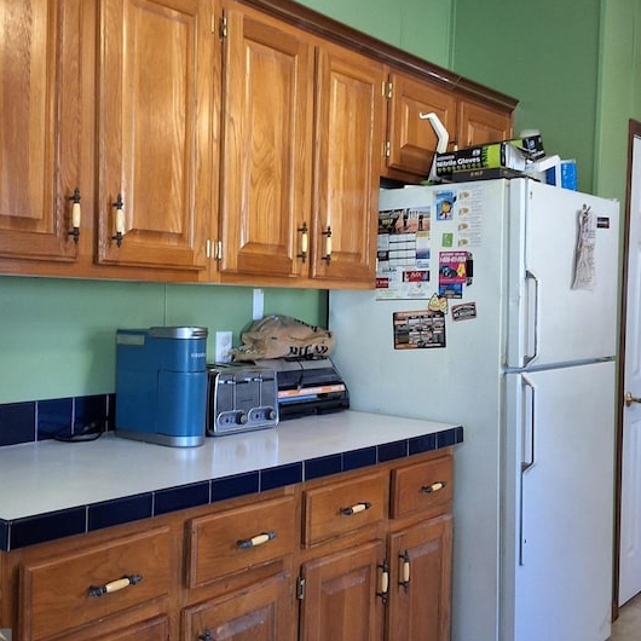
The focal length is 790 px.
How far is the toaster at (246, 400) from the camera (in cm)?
235.0
